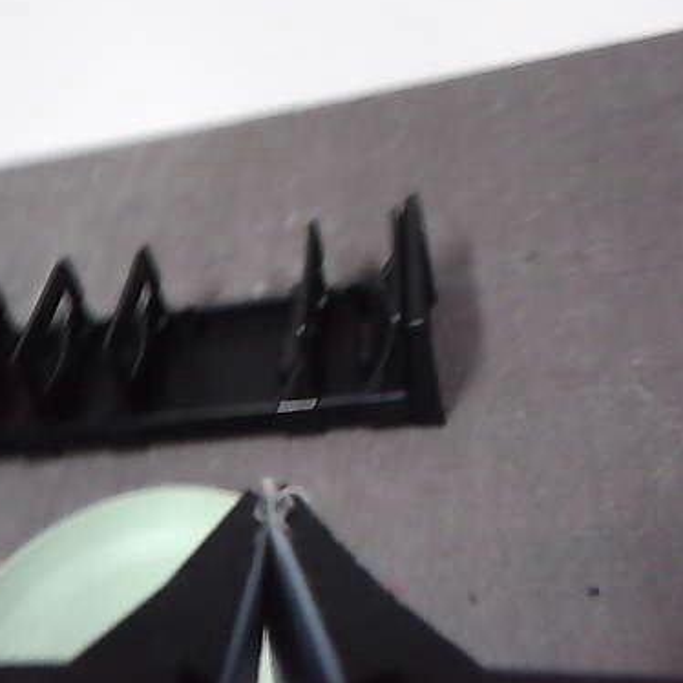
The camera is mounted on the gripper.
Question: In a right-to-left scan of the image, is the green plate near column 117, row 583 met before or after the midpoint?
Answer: After.

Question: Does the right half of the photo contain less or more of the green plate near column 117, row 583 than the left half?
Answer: Less.

